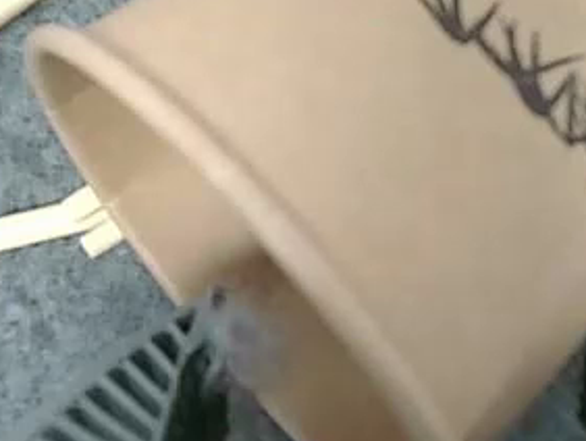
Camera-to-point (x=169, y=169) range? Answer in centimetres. about 13.2 centimetres
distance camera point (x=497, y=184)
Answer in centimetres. about 8.6 centimetres
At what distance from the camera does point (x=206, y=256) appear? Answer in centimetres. about 13.4 centimetres
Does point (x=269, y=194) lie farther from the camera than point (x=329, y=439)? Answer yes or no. no
